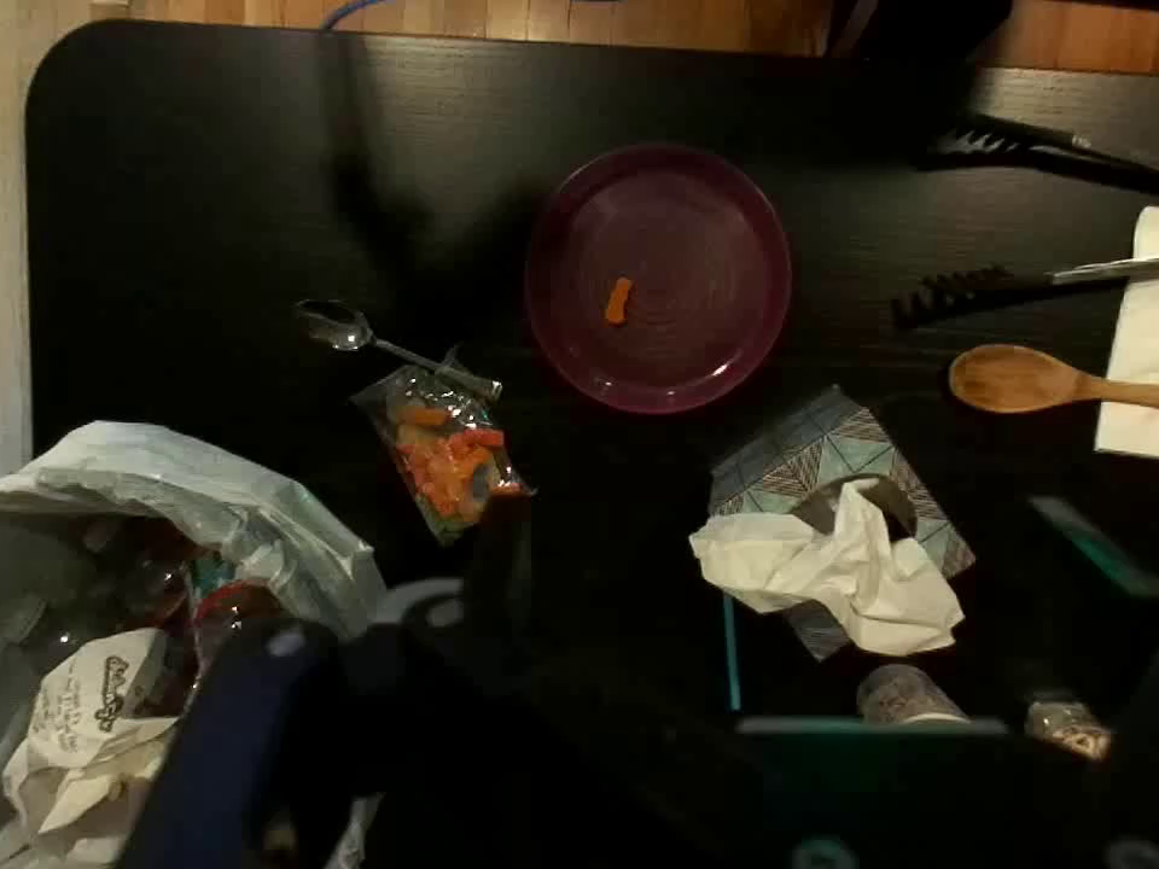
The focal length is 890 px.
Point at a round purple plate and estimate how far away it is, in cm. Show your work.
Location: (662, 219)
Edge pixels: (627, 411), (689, 150)
Apparent span = sqrt((689 - 627)**2 + (411 - 150)**2) = 268 px
Physical span ~ 18.4 cm
Depth = focal length * physical span / apparent span = 890 * 18.4 / 268 = 61.1 cm
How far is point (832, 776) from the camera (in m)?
0.088
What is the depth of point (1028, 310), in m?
0.605
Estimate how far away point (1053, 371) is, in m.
0.604
